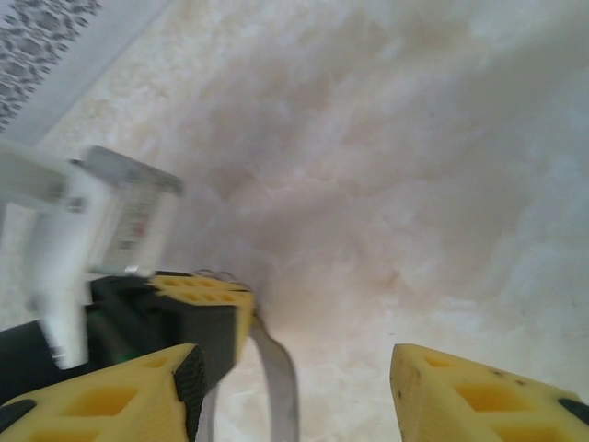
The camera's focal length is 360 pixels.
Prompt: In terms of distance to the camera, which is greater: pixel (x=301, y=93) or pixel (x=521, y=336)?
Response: pixel (x=301, y=93)

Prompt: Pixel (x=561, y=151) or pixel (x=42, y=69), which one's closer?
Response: pixel (x=561, y=151)

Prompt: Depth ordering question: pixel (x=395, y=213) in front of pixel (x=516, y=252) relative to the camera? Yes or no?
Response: No

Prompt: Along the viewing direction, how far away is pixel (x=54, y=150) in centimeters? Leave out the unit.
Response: 55.6

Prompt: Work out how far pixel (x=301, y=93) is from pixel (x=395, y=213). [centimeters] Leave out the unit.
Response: 11.1

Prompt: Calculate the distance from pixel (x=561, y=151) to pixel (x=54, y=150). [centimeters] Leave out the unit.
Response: 63.8

